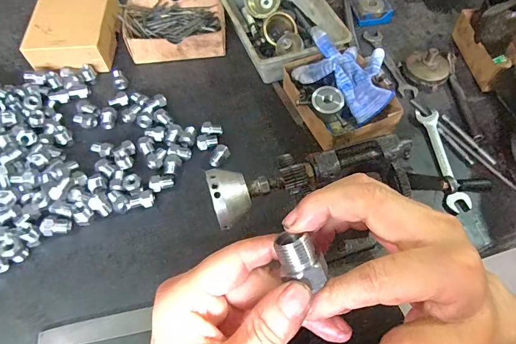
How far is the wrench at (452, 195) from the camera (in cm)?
55.3
